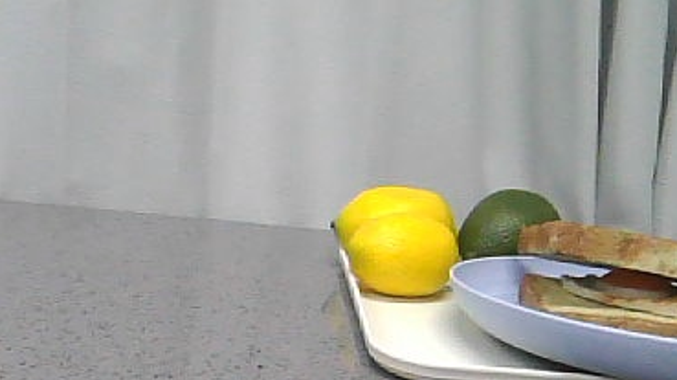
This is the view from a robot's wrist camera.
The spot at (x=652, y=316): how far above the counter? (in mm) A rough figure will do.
Its height is 37 mm.
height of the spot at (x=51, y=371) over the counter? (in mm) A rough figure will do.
It's 0 mm up.
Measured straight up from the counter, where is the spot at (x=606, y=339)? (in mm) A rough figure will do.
It's 42 mm up.
